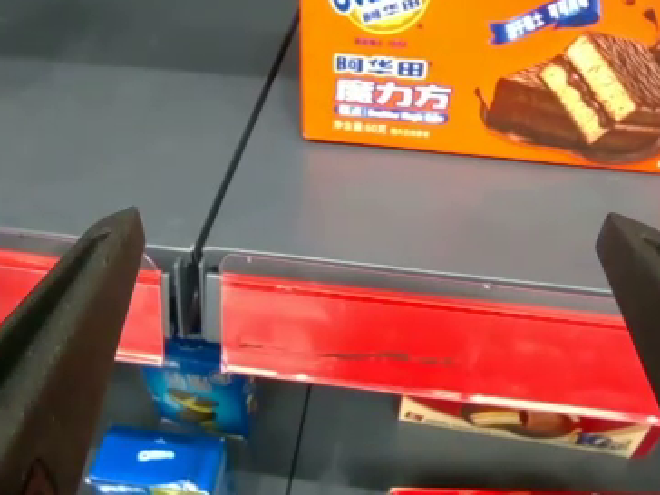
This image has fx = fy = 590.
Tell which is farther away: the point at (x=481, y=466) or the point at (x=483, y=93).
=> The point at (x=481, y=466)
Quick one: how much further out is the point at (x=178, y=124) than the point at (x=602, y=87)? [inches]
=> ~2.0 inches
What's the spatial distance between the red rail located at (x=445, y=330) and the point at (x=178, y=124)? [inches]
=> ~6.8 inches
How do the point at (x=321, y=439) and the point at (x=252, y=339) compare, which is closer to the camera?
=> The point at (x=252, y=339)
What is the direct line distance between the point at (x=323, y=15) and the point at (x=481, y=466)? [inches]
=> ~21.1 inches
